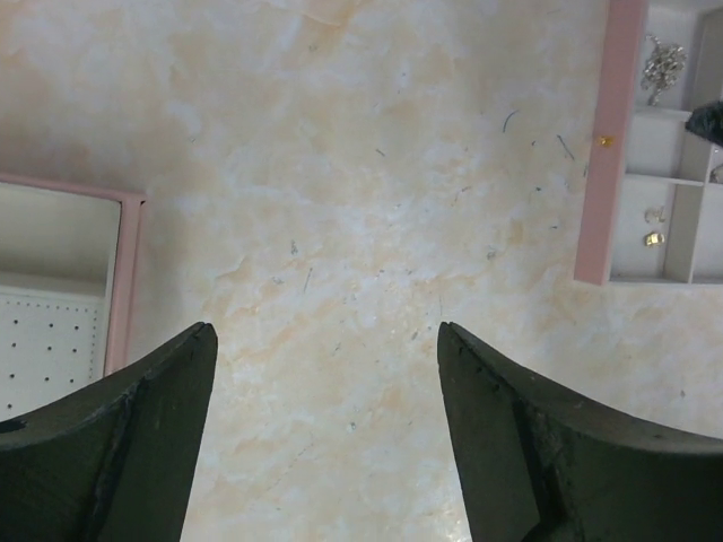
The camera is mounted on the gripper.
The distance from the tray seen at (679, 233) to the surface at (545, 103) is 0.162 meters.
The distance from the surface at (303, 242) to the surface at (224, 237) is 0.055 meters.
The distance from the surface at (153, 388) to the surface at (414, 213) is 0.288 meters.
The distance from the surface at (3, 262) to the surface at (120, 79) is 0.130 meters.
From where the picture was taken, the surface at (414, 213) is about 0.363 meters away.
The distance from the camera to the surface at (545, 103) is 0.380 meters.
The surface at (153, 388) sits 0.094 meters from the camera.
